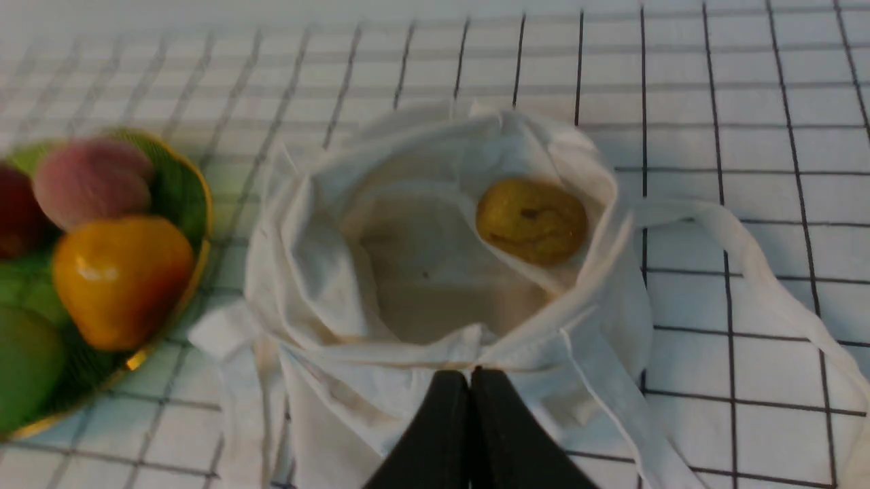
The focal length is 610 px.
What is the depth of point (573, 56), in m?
0.524
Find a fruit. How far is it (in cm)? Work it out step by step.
Pixel: (531, 221)
Opposite edges: (515, 257), (551, 183)
Size in the image = √((551 - 515)² + (257 - 183)²) = 82 px
Physical size ≈ 5.2 cm
Distance from the camera = focal length · physical size / size in the image = 610 · 5.2 / 82 = 38.7 cm
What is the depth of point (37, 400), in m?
0.374
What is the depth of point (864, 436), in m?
0.333
